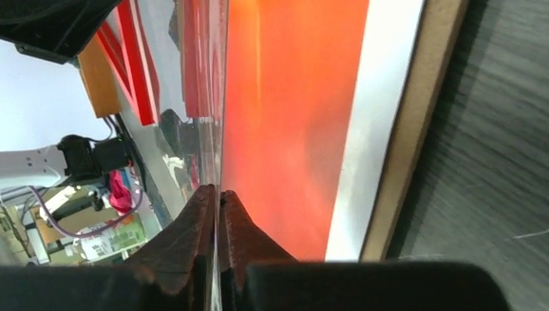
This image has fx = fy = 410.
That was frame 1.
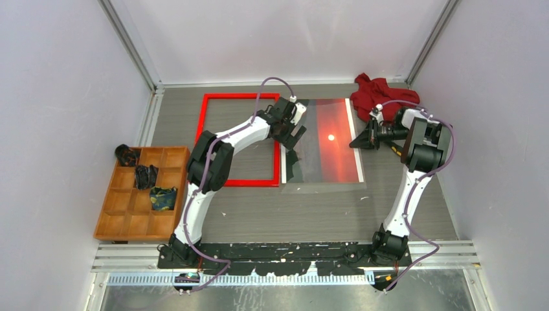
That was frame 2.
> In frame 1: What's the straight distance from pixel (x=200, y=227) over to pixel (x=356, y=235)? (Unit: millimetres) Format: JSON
{"value_mm": 63}
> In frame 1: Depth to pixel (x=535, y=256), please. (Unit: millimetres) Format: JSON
{"value_mm": 94}
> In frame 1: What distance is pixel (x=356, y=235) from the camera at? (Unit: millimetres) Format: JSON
{"value_mm": 145}
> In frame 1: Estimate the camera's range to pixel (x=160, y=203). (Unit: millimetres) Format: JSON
{"value_mm": 650}
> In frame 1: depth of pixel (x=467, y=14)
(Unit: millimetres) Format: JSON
{"value_mm": 88}
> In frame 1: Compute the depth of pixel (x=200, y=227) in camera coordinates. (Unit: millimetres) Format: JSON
{"value_mm": 103}
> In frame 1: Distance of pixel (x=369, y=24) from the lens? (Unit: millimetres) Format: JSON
{"value_mm": 107}
